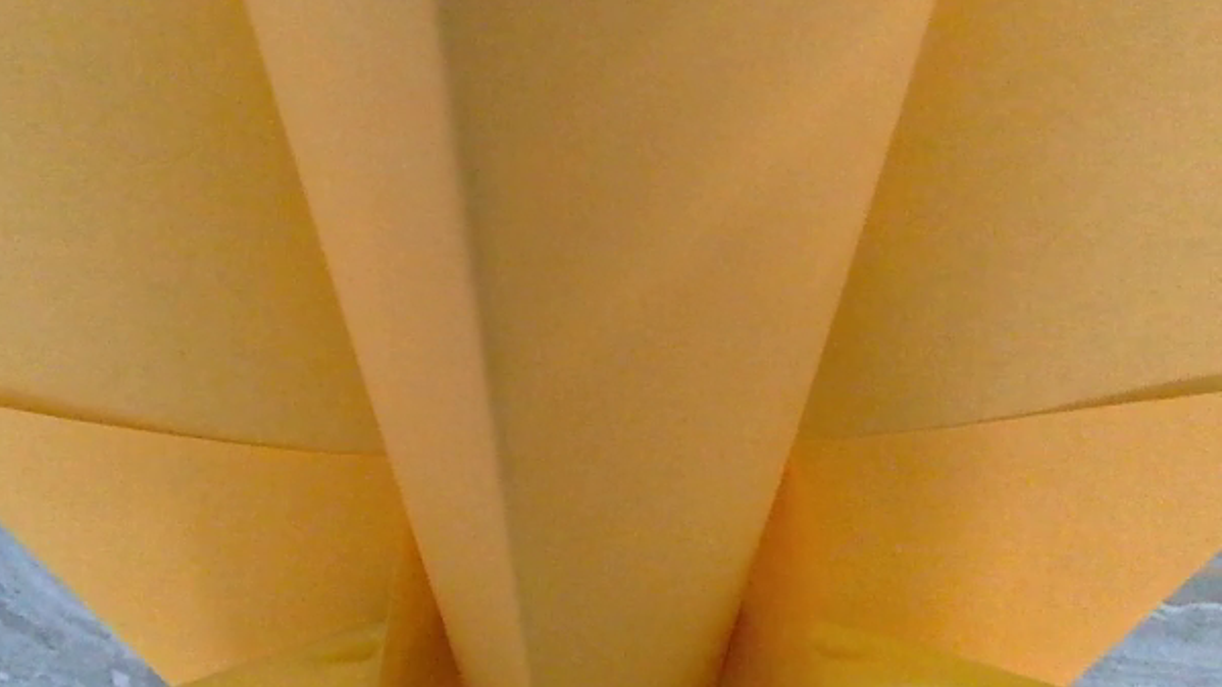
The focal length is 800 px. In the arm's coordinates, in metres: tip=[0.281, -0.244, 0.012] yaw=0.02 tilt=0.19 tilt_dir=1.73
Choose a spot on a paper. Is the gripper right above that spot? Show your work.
Paper: at (223, 553)
Going straight down, the gripper lands at: (590, 650)
Gap right in the picture ≈ -0.037 m
Gap up in the picture ≈ 0.017 m
Picture right, in the arm's axes = (cos(yaw), sin(yaw)) = (cos(0.02), sin(0.02)) = (1.000, 0.020)
Picture up, in the arm's axes = (-sin(yaw), cos(yaw)) = (-0.020, 1.000)
Move = gap right · picture right + gap up · picture up = -0.037 · (1.000, 0.020) + 0.017 · (-0.020, 1.000) = (-0.037, 0.016) m
New position = tip + move = (0.281, -0.244) + (-0.037, 0.016) = (0.244, -0.228) m
Length of the move = √((-0.037)² + 0.016²) = 0.040 m
Lined up (within 0.02 m)? 0.040 ≥ 0.02, so no
